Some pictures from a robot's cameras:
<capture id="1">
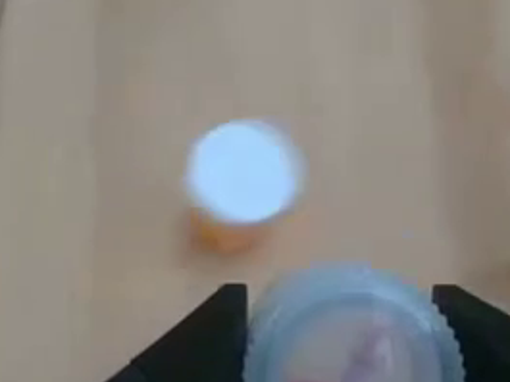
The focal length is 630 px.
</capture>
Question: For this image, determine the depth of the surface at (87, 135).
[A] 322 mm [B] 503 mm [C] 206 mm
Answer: A

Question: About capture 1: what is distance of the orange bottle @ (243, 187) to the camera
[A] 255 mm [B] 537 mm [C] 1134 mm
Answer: A

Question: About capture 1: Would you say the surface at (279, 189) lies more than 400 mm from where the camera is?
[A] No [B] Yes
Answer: A

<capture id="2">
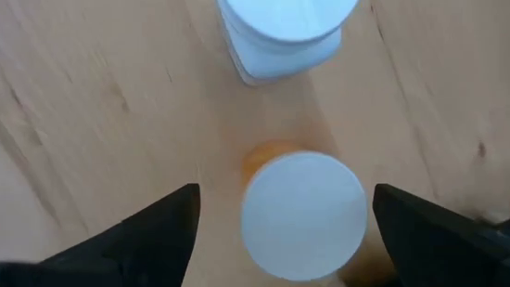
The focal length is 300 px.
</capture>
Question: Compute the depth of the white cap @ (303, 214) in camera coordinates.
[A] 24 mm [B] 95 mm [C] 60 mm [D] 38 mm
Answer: B

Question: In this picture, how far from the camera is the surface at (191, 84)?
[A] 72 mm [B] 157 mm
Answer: B

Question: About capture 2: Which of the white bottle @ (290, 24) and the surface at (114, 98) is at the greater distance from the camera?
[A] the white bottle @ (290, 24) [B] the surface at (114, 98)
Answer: B

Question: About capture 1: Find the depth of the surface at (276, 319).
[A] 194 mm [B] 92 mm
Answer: B

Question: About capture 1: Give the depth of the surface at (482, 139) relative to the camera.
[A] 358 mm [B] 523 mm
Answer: A

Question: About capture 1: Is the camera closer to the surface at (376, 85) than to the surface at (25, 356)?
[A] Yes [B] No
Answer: B

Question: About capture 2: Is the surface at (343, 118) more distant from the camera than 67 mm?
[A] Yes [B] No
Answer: A

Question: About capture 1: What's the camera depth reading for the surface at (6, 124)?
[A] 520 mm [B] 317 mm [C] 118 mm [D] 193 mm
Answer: B

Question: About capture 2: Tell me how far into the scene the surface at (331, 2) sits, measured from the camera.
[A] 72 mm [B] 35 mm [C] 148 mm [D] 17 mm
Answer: A

